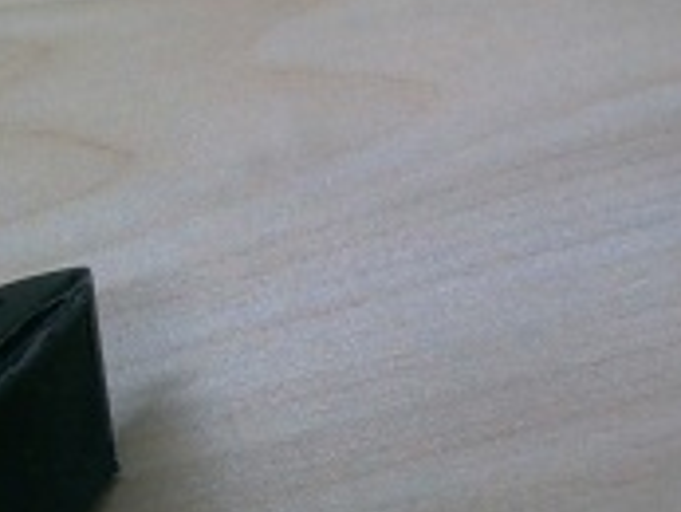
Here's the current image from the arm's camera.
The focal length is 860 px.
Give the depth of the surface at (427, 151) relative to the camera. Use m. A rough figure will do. 0.11 meters.
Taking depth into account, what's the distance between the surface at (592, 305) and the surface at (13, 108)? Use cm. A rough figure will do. 8 centimeters.
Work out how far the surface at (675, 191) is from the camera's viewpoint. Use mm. 108 millimeters.
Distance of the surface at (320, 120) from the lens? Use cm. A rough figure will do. 12 centimeters.
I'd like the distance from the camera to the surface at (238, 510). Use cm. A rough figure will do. 10 centimeters.
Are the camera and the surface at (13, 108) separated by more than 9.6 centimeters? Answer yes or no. Yes.
